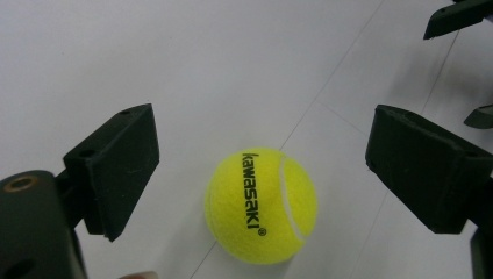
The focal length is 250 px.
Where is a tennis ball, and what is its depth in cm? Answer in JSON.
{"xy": [261, 198], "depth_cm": 12.3}
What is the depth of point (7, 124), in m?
0.17
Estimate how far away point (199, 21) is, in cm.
24.1
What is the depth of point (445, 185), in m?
0.07
